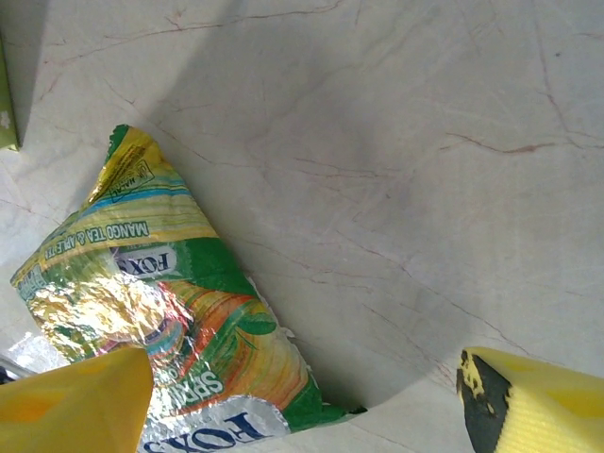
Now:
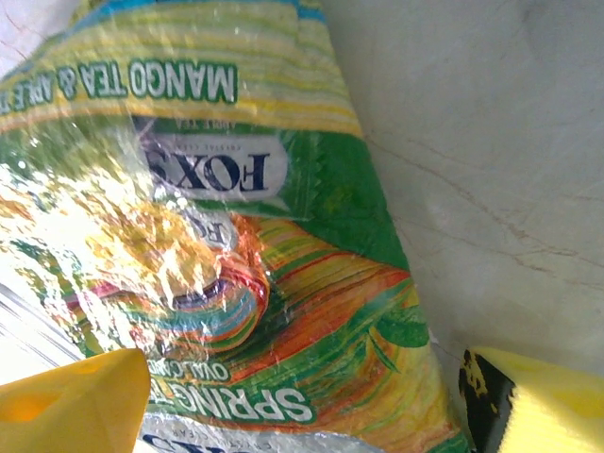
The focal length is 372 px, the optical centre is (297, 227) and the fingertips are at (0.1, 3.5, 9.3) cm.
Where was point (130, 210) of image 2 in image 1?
[115, 292]
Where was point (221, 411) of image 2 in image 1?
[179, 401]
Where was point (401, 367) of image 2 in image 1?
[258, 346]
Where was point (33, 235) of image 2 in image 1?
[67, 321]
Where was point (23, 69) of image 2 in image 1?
[60, 233]
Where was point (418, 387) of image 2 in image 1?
[272, 356]
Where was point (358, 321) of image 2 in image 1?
[228, 324]
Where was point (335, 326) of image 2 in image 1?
[216, 328]
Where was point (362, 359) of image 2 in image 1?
[236, 345]
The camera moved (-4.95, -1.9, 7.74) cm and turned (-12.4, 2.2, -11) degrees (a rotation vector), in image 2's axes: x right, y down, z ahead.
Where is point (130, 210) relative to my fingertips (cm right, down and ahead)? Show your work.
In image 1: (115, 292)
Lens distortion: small
With the camera's turn undone = (115, 292) rotated by (12.4, -2.2, 11) degrees = (96, 174)
Parallax in y = 174 - 210 = -36 px
Pixels from centre = 174 - 227 = -53 px
Depth = (focal length * move down - pixels from centre * move ahead) / parallax = (372 * (-1.9) - (-53) * 7.74) / (-36) = (-706.8 - (-410.22)) / (-36) = -296.58 / (-36) = 8.2 cm
Right of the camera = (x - centre x) * depth / focal length = (130 - 297) * 8.2 / 372 = -3.7 cm
Down from the camera = (y - centre y) * depth / focal length = (210 - 227) * 8.2 / 372 = -0.4 cm
Offset = (right, down, depth) - fingertips = (-3.7, -0.4, 8.2) - (0.1, 3.5, 9.3) = (-3.8, -3.9, -1.1) cm
Between the fingers? no
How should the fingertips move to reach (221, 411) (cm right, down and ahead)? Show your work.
In image 1: (179, 401)
Lens distortion: small
With the camera's turn undone = (179, 401) rotated by (12.4, -2.2, 11) degrees = (149, 288)
Parallax in y = 288 - 411 = -123 px
Pixels from centre = 288 - 227 = 61 px
Depth = (focal length * move down - pixels from centre * move ahead) / parallax = (372 * (-1.9) - 61 * 7.74) / (-123) = (-706.8 - 472.14) / (-123) = -1178.94 / (-123) = 9.6 cm
Right of the camera = (x - centre x) * depth / focal length = (221 - 297) * 9.6 / 372 = -2.0 cm
Down from the camera = (y - centre y) * depth / focal length = (411 - 227) * 9.6 / 372 = 4.7 cm
Offset = (right, down, depth) - fingertips = (-2.0, 4.7, 9.6) - (0.1, 3.5, 9.3) = (-2.1, 1.2, 0.3) cm
Between the fingers? maybe
